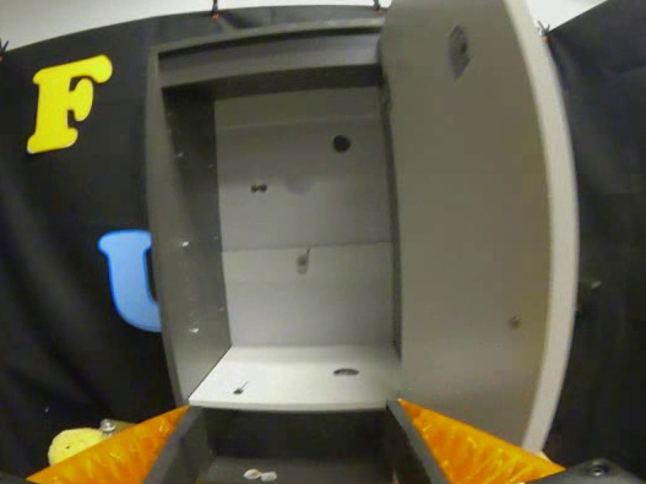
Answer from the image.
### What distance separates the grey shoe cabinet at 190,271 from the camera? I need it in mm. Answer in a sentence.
The distance between the lens and the grey shoe cabinet at 190,271 is 613 mm.

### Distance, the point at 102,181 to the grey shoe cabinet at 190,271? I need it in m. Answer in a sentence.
The straight-line distance between the point at 102,181 and the grey shoe cabinet at 190,271 is 0.498 m.

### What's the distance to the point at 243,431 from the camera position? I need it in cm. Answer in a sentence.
From the lens, the point at 243,431 is about 70.3 cm away.

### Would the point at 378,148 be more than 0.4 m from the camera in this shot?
yes

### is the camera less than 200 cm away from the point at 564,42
yes

